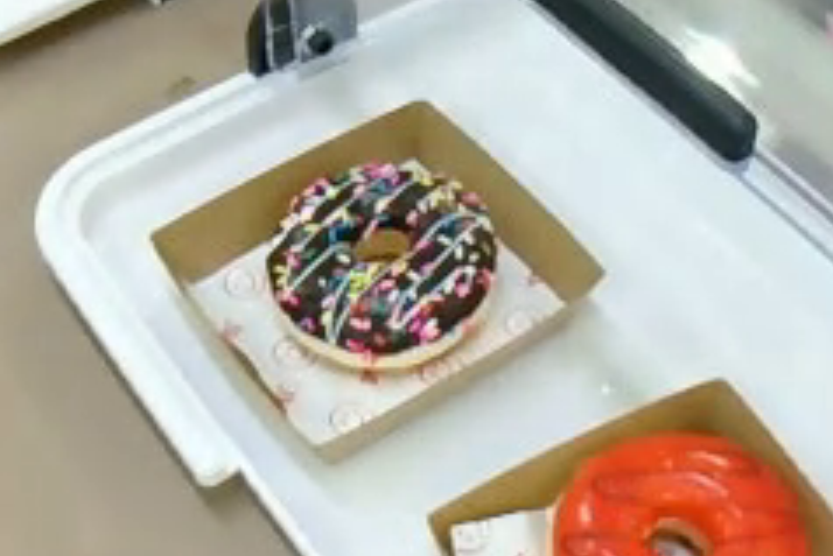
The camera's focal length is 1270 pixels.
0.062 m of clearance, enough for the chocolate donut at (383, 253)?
No.
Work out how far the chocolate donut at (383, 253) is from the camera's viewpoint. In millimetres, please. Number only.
504
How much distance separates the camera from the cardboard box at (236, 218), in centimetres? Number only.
52.4
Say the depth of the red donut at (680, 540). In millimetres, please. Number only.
446
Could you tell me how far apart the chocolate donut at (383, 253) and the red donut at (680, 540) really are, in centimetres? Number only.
16.5
